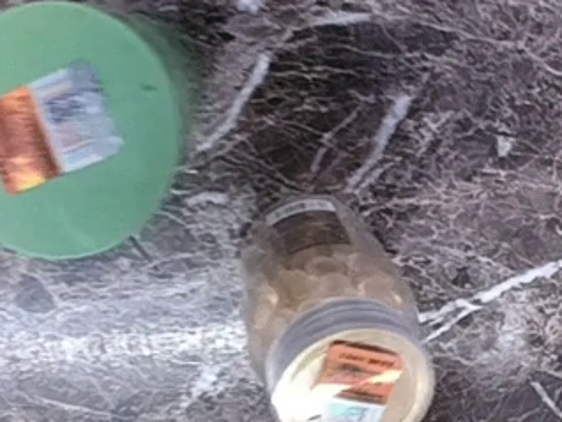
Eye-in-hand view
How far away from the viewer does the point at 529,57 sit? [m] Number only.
0.215
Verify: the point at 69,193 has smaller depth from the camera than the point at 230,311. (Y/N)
Y
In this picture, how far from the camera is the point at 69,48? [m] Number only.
0.099
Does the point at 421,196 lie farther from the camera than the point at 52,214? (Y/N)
Y
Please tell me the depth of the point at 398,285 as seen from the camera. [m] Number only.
0.159
